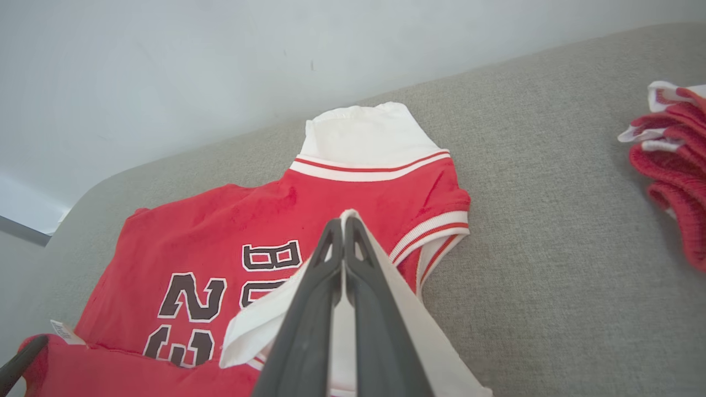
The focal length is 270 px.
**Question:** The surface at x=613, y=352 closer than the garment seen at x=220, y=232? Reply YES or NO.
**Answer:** YES

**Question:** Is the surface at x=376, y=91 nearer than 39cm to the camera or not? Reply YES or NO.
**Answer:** NO

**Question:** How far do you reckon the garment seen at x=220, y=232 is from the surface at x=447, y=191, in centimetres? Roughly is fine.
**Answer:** about 22cm

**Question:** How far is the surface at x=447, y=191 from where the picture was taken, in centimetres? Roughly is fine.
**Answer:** about 20cm

